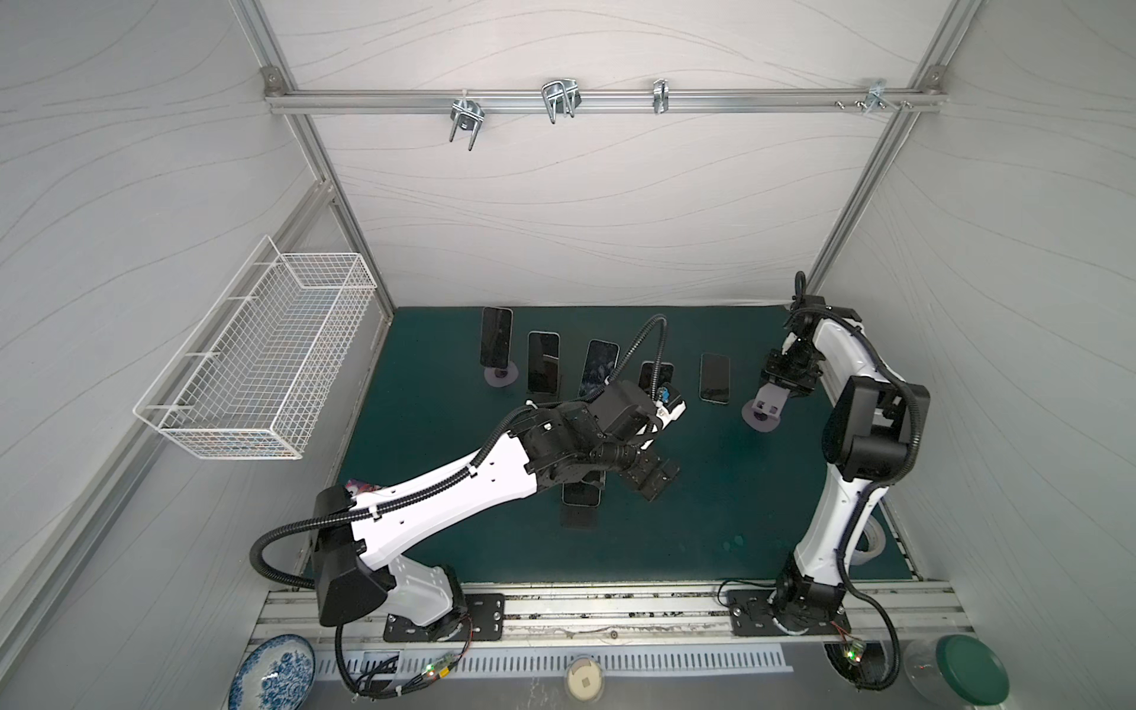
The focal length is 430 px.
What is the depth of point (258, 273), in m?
0.738
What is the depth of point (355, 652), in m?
0.722
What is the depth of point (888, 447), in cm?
56.2
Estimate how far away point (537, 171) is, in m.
0.963
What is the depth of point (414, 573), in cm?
55.4
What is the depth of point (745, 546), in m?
0.839
